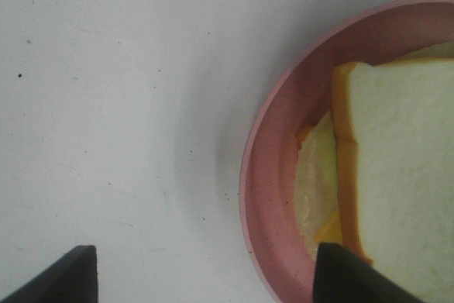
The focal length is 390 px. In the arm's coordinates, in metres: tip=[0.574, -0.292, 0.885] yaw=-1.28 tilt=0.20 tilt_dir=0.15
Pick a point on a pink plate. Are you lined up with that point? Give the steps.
Pink plate: pixel (394, 29)
Going straight down, the gripper lands at: (195, 188)
Offset right in the image ≈ 0.108 m
Offset up in the image ≈ 0.094 m
Image right, in the arm's axes = (cos(yaw), sin(yaw)) = (cos(-1.28), sin(-1.28)) = (0.287, -0.958)
Image up, in the arm's axes = (-sin(yaw), cos(yaw)) = (0.958, 0.287)
Move = offset right × image right + offset up × image up = 0.108 × (0.287, -0.958) + 0.094 × (0.958, 0.287) = (0.121, -0.076) m
Target = tip + move = (0.574, -0.292) + (0.121, -0.076) = (0.695, -0.368) m
Length of the move = √(0.121² + (-0.076)²) = 0.143 m
Lined up (within 0.02 m)? 0.143 ≥ 0.02, so no
